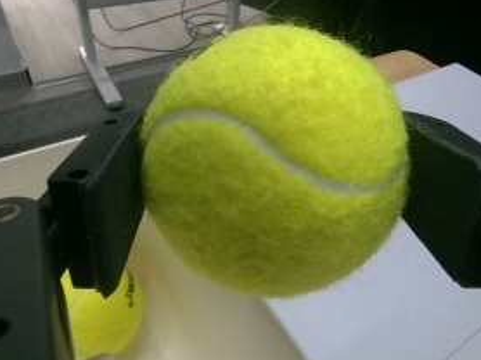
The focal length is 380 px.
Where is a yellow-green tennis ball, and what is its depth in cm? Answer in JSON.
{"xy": [274, 173], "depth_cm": 8.0}
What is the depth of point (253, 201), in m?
0.082
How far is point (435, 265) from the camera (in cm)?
34.3
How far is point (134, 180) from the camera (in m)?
0.097
